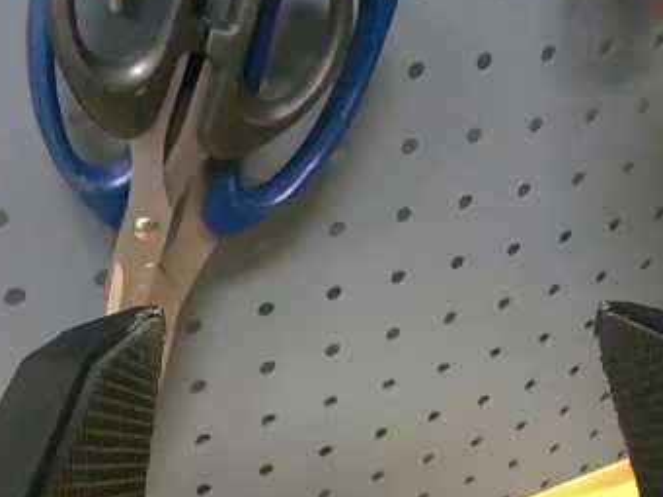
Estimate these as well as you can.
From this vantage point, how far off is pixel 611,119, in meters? Depth: 0.282 m.
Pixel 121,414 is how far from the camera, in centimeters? Pixel 121,414 sits about 8.5 cm away.
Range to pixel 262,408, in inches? Maybe 11.5 in.
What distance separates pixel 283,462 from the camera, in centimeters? Approximately 31.5 cm.
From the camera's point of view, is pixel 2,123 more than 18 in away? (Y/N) N
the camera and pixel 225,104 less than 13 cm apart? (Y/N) N
